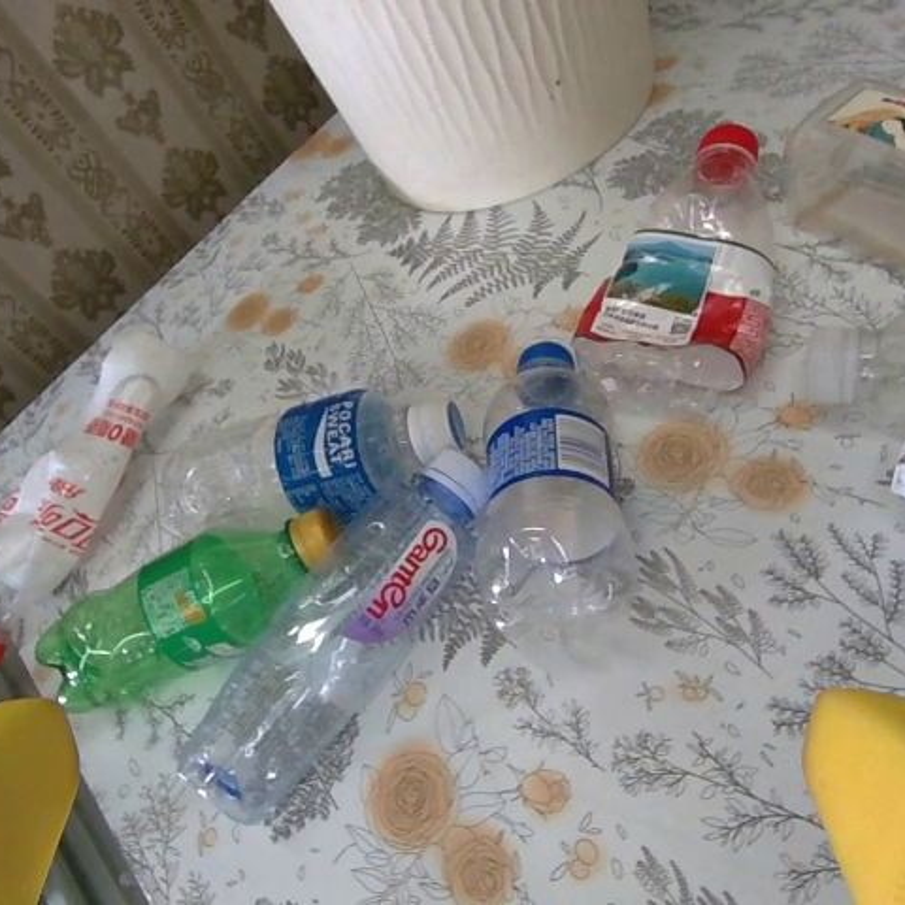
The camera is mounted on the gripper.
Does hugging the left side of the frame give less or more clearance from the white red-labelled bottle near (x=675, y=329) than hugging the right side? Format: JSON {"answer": "more"}
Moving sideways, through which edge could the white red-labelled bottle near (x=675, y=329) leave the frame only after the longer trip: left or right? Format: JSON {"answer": "left"}
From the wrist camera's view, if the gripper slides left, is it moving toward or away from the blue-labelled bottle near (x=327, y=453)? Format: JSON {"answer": "toward"}
